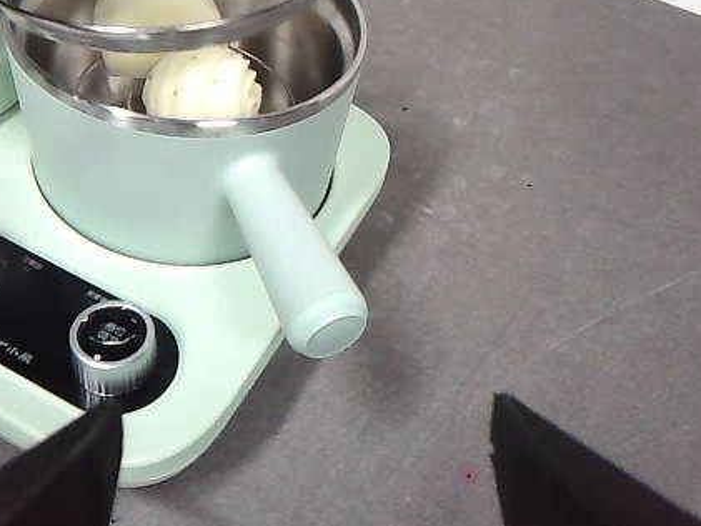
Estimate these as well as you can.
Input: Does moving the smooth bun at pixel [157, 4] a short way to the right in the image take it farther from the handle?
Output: no
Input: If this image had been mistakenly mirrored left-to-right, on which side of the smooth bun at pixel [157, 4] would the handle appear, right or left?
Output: left
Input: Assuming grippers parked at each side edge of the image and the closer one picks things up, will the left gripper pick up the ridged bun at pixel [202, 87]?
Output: yes
